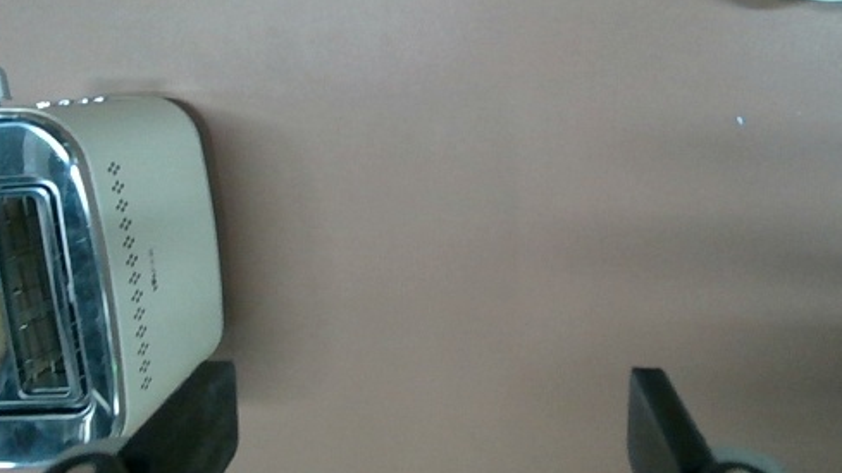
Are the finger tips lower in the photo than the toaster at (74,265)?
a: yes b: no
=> a: yes
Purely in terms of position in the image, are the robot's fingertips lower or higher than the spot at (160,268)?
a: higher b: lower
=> b: lower
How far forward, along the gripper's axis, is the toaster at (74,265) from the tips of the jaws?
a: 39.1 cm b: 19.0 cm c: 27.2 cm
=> c: 27.2 cm
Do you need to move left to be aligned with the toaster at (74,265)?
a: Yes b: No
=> a: Yes
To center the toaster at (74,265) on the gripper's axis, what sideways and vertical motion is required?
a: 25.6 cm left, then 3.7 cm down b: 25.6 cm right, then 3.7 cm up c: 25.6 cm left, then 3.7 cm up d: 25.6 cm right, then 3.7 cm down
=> a: 25.6 cm left, then 3.7 cm down
